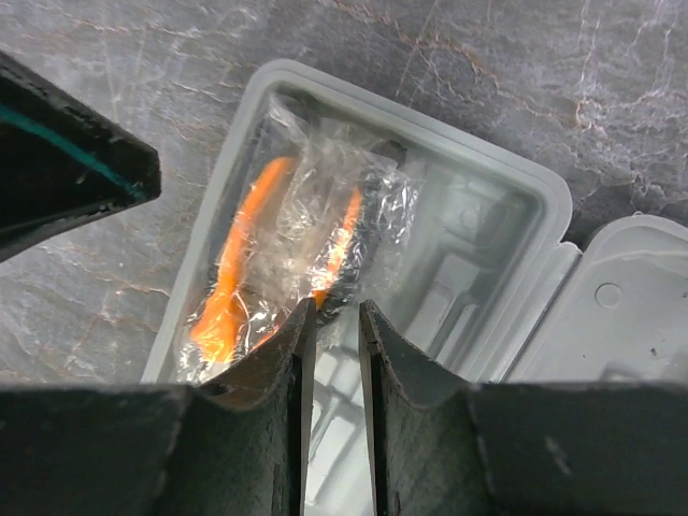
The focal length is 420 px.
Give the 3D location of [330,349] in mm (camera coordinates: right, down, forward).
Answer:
(-5, 37, 173)

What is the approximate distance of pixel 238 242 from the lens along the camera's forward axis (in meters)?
0.157

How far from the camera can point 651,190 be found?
14.4 centimetres

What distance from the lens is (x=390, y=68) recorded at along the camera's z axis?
162 millimetres

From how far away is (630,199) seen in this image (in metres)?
0.146

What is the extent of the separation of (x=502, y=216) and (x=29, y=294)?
24.6cm

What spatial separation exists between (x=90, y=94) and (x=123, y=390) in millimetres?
216

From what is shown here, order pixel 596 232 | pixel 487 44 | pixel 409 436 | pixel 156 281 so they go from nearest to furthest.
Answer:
pixel 409 436 < pixel 596 232 < pixel 487 44 < pixel 156 281

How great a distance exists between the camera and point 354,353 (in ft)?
0.562

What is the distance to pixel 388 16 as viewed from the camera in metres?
0.160

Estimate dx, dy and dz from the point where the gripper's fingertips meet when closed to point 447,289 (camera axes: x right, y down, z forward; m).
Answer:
(0.040, -0.007, 0.004)

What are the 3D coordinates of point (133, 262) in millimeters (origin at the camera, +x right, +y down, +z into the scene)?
(-103, 2, 207)

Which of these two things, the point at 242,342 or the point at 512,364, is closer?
the point at 512,364

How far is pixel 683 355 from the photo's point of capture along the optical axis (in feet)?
0.470

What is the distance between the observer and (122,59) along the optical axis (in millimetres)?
194

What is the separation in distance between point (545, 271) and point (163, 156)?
16.8 centimetres

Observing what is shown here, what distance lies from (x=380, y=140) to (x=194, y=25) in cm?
10.2

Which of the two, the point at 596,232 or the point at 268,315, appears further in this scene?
the point at 268,315

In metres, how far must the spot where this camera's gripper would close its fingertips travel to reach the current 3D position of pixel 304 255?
0.023

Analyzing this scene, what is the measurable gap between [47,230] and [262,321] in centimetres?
8.8

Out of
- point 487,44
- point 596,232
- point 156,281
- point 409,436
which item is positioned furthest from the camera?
point 156,281

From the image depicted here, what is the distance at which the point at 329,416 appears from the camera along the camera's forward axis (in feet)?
0.557

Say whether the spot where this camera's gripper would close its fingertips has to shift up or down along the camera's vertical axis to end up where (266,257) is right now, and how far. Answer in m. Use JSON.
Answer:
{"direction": "up", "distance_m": 0.018}

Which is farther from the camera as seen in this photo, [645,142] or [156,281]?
[156,281]

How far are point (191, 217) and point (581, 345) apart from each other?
0.170 metres

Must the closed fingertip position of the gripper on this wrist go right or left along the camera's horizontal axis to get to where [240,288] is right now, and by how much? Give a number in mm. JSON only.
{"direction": "left", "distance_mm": 37}

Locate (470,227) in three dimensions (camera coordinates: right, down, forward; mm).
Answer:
(49, -12, 160)
